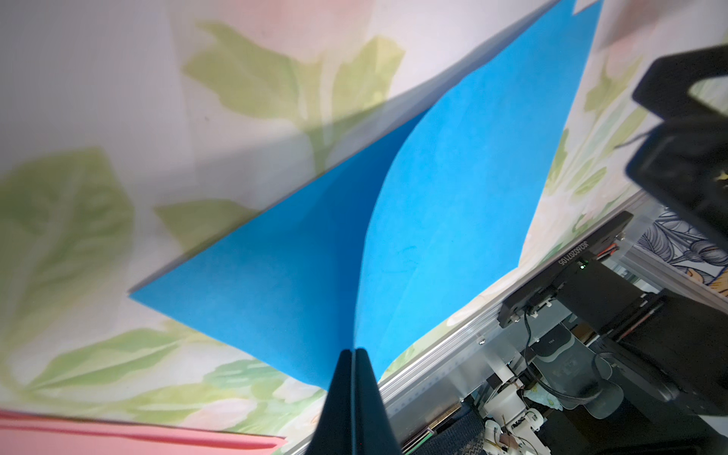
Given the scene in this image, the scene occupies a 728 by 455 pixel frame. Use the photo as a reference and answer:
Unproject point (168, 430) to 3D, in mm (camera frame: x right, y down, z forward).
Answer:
(-89, 94, 121)

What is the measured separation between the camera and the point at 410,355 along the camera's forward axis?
0.235m

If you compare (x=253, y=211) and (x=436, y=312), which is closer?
(x=253, y=211)

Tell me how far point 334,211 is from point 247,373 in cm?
9.5

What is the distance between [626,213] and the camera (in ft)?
0.978

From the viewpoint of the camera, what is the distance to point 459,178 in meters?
0.109

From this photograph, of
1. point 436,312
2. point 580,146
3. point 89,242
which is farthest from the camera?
point 436,312

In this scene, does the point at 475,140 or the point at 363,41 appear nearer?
the point at 363,41

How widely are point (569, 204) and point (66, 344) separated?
0.949ft

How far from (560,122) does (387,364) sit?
7.73 inches

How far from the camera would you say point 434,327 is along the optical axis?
0.216 meters

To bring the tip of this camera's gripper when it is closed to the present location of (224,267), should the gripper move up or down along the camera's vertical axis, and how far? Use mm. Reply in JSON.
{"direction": "up", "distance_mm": 36}

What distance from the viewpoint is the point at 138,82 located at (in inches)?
1.96

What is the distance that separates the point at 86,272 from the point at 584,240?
0.406 m

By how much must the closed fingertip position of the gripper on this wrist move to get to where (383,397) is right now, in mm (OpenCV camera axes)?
(29, 130, 183)

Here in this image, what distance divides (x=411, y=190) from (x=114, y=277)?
0.314 ft

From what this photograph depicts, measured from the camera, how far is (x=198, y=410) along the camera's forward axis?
0.125 metres

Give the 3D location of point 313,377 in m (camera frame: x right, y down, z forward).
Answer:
(-0.027, 0.091, 0.159)

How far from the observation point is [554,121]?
120mm

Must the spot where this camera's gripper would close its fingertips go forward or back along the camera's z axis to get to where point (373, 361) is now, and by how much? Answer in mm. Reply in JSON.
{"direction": "forward", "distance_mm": 95}

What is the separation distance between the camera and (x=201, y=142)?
6.0 cm

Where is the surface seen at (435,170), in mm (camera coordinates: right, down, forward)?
(31, -18, 99)

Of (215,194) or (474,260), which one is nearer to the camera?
(215,194)

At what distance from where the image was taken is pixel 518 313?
31.4 cm

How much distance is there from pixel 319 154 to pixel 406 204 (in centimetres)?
4.4

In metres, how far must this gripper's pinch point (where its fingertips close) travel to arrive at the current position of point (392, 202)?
0.059

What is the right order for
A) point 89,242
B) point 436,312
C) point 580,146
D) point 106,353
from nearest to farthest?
point 89,242, point 106,353, point 580,146, point 436,312
